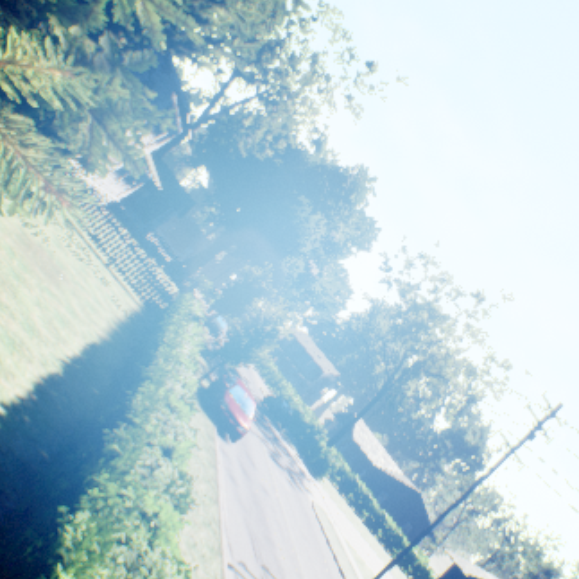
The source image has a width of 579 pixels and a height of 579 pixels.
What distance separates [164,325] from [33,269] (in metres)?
4.69

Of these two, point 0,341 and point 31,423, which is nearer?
point 31,423

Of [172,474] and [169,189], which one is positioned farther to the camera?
[169,189]

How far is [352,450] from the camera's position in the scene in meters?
76.6

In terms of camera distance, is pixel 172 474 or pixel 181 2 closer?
pixel 172 474

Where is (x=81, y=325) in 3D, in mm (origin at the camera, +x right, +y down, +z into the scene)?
(-5503, 932, 16734)

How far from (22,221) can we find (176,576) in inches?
647

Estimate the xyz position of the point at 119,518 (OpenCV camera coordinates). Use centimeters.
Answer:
(-144, 200, 541)

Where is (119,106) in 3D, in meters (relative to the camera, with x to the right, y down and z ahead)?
(-1.34, -1.49, 4.84)

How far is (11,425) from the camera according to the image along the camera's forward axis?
9.24 metres

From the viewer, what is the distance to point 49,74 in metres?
2.59

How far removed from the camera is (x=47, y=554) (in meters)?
4.76

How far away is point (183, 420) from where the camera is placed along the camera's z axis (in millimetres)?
10498

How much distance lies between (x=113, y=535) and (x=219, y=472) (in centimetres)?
1361

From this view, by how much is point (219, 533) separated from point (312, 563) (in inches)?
355

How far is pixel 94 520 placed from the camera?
4909 mm

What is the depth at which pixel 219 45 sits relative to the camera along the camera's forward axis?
13.5 meters

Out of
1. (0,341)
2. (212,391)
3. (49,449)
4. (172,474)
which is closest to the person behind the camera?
(172,474)

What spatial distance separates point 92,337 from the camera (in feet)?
55.1

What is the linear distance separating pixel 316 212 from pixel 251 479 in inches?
2082

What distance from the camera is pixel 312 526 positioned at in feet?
90.8

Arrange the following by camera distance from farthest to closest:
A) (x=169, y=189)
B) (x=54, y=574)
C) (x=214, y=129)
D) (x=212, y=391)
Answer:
(x=214, y=129)
(x=169, y=189)
(x=212, y=391)
(x=54, y=574)

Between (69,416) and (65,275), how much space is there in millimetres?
8949
